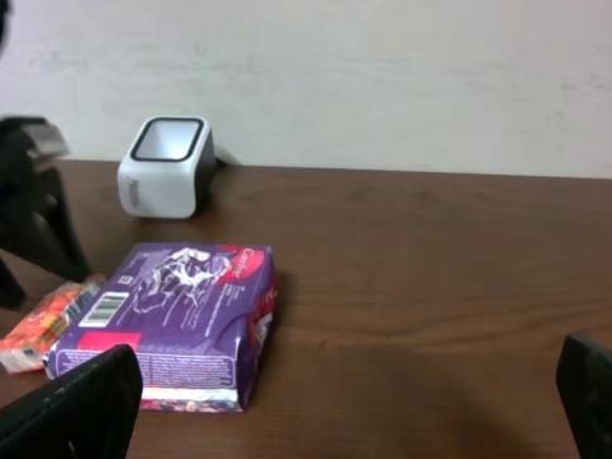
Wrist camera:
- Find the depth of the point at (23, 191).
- It's 25.7 centimeters away.
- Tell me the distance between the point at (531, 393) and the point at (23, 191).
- I get 34.9 centimeters.
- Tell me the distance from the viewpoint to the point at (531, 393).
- 27.2 centimeters from the camera.
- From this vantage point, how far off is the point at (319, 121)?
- That's 57.4 centimeters.
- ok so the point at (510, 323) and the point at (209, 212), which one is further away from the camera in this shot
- The point at (209, 212), I'd say.
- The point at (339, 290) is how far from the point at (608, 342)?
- Straight line: 22.3 centimeters.
